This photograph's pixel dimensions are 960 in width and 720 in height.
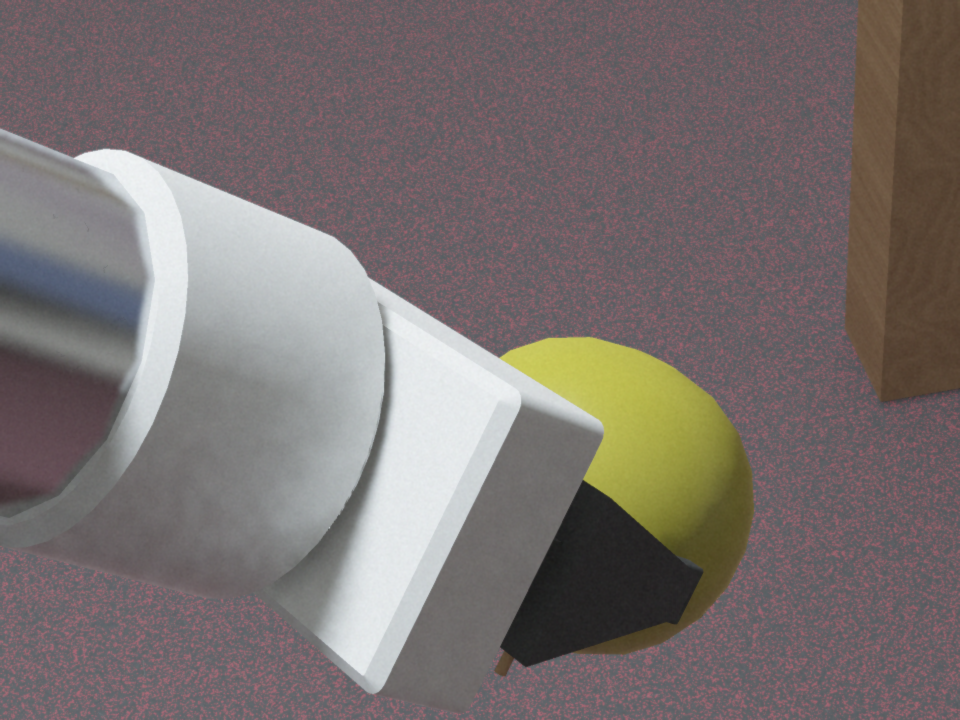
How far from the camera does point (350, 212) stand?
2016mm

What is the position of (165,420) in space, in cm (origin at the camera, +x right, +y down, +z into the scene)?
(-4.7, 0.9, 33.9)

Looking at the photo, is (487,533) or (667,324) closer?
(487,533)

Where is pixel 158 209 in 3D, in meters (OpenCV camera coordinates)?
(-0.050, -0.023, 0.348)

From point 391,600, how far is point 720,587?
99mm

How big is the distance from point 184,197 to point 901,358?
143.8cm

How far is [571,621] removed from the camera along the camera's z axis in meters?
0.381

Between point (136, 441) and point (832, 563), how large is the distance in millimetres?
1347

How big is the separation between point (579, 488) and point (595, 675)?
47.93 inches

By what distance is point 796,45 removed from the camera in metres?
2.172

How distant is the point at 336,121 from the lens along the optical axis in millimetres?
2129

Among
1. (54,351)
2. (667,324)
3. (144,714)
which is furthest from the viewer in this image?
(667,324)

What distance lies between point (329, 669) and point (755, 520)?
339 mm

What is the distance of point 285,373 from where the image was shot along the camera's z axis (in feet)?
1.156

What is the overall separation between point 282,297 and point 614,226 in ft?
5.338

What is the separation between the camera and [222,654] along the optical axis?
1617 mm

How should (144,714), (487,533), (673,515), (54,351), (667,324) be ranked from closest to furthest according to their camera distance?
(54,351), (487,533), (673,515), (144,714), (667,324)

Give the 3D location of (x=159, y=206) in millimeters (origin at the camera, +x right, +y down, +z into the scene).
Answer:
(-50, -24, 348)

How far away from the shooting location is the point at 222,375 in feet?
1.128

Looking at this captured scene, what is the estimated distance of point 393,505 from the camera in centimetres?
36.2

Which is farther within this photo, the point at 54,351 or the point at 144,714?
the point at 144,714

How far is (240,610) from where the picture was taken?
1649mm

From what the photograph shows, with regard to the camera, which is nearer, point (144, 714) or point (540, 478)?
point (540, 478)
